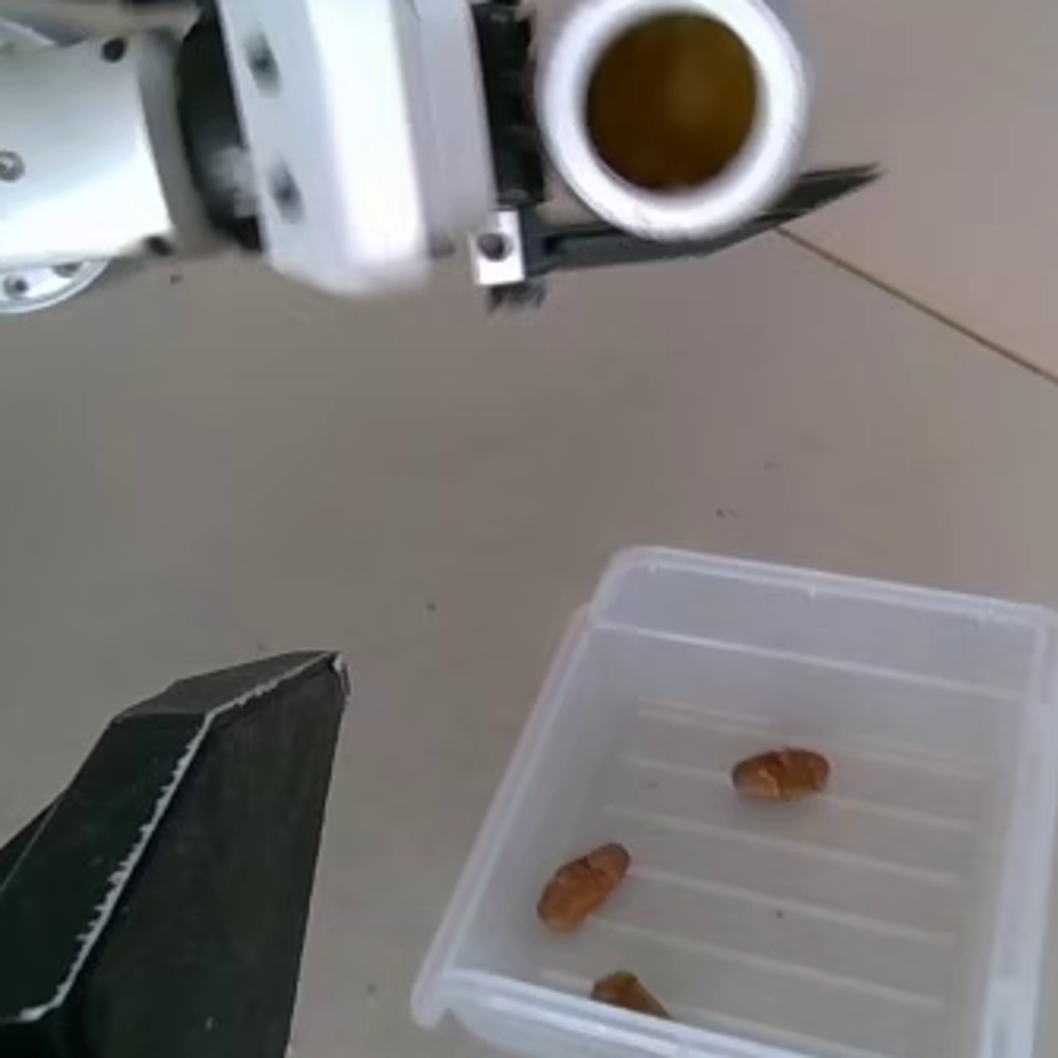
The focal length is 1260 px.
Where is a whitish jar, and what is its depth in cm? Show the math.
Pixel: (671, 99)
Endpoints: (538, 101), (810, 101)
Size in pixels = 810 − 538 = 272 px
Actual size ≈ 4.6 cm
Depth = focal length × actual size / size in pixels = 1260 × 4.6 / 272 = 21.3 cm
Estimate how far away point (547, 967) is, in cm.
26.7
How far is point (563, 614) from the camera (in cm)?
33.0
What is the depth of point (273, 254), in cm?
22.4
